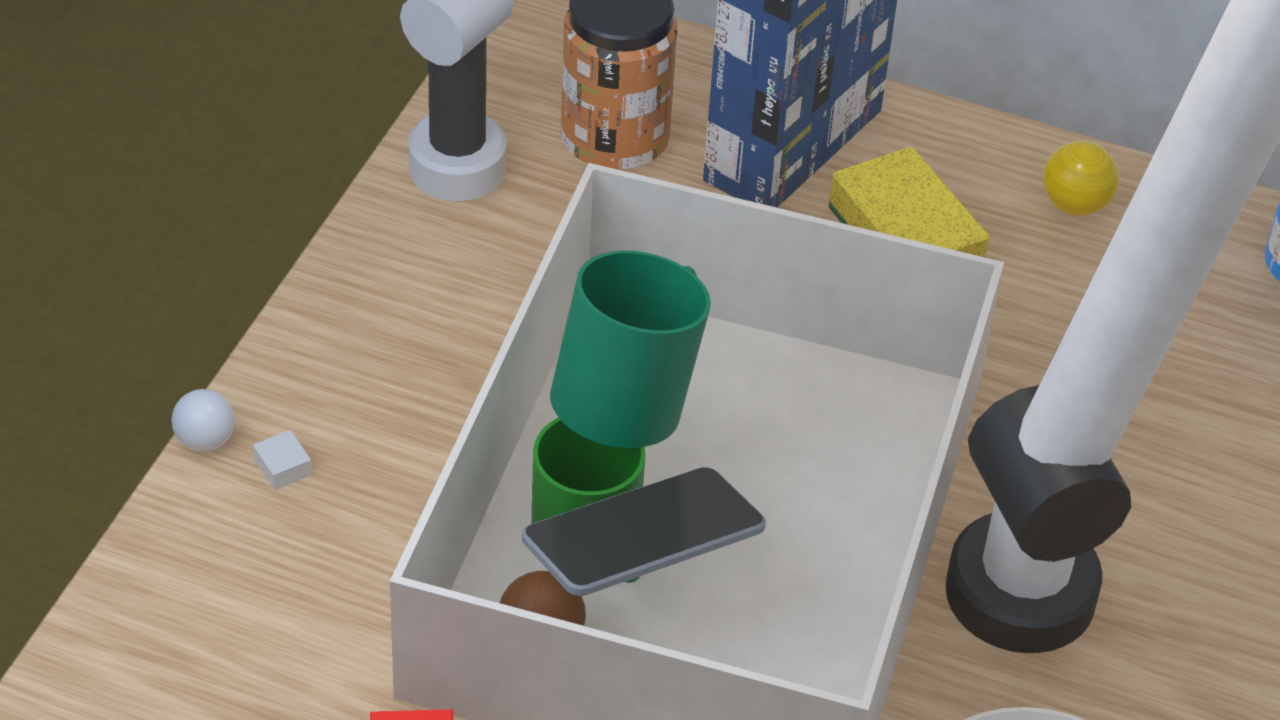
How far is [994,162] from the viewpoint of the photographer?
212.5cm

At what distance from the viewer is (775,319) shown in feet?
6.471

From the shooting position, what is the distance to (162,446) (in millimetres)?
2901

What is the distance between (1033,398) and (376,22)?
1.842 m

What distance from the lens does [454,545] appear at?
70.20 inches

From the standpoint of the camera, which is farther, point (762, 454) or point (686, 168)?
point (686, 168)

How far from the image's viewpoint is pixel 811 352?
197.0cm

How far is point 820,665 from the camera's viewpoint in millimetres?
1775

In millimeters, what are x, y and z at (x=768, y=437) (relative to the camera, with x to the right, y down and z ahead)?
(90, 54, 1911)

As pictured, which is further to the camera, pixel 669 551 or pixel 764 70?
pixel 764 70

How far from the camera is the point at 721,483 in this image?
1.775 metres

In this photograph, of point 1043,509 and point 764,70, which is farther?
point 764,70

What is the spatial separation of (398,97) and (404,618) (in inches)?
66.89

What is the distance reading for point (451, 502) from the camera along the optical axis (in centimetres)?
174.4

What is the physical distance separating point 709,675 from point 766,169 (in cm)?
53.1

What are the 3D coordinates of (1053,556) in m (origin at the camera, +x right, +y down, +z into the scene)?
(0.262, 0.125, 1.729)

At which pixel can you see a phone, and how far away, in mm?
(642, 530), 1728 mm

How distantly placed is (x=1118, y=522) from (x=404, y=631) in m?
0.455

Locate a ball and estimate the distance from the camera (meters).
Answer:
(203, 420), 1.852 meters
